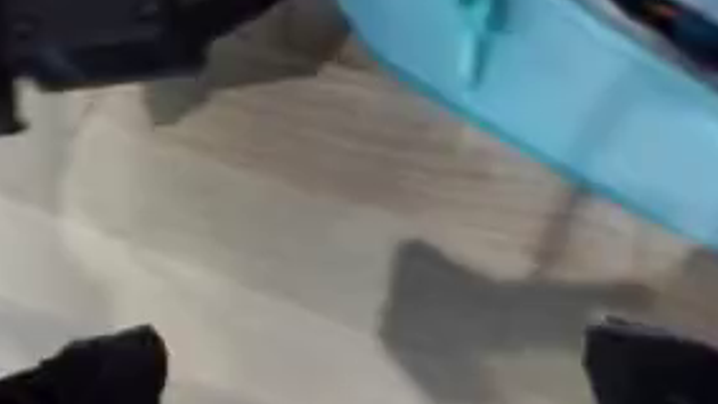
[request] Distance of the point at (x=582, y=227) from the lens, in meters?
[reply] About 0.311 m
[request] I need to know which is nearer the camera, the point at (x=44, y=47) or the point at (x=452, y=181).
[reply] The point at (x=44, y=47)
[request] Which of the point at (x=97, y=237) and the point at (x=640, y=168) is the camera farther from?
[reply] The point at (x=97, y=237)
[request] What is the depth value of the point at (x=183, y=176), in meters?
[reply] About 0.373 m
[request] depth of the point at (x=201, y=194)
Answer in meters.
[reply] About 0.370 m
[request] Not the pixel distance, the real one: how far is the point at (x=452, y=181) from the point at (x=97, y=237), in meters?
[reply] About 0.158 m
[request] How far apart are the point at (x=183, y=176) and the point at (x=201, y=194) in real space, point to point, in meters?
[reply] About 0.011 m
